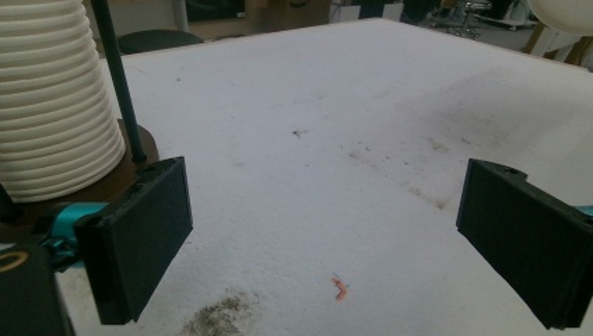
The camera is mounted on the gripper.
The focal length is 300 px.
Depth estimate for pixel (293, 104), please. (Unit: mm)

288 mm

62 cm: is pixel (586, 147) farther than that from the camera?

no

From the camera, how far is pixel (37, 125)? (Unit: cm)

13.7 cm

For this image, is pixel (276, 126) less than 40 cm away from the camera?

yes

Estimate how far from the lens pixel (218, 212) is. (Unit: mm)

172 mm

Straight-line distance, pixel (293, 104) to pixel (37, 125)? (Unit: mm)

194 mm

